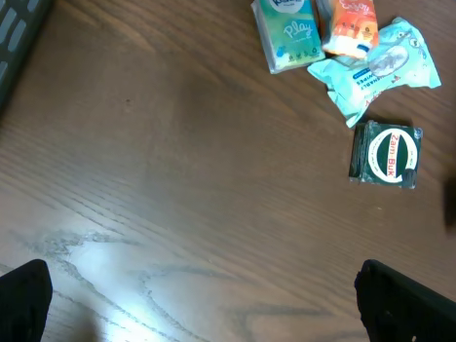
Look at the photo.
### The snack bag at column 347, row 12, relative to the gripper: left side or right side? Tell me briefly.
The snack bag at column 347, row 12? right.

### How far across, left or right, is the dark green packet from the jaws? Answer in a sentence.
It's 19.0 cm to the right.

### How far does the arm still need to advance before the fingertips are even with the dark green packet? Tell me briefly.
About 22.9 cm along the axis.

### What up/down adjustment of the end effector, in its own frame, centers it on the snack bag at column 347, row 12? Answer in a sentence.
It's 7.3 cm up.

